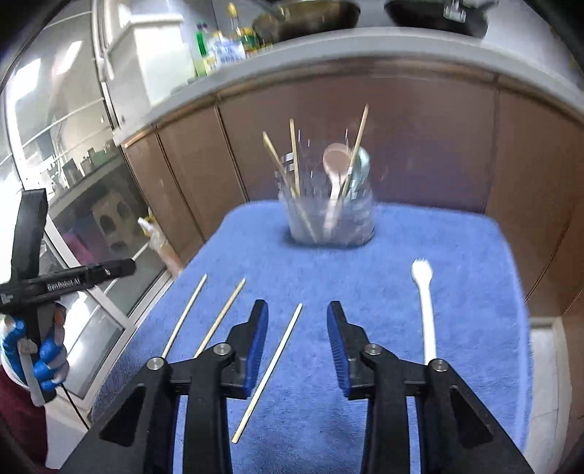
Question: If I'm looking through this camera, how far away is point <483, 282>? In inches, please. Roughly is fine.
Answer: 9 inches

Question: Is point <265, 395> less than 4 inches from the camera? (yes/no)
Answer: No

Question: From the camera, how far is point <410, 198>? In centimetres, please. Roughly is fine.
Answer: 40 centimetres

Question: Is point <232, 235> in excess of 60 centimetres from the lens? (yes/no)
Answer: No

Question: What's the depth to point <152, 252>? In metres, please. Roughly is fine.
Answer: 1.02 metres

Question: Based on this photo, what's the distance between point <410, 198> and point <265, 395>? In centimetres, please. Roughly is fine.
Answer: 42 centimetres

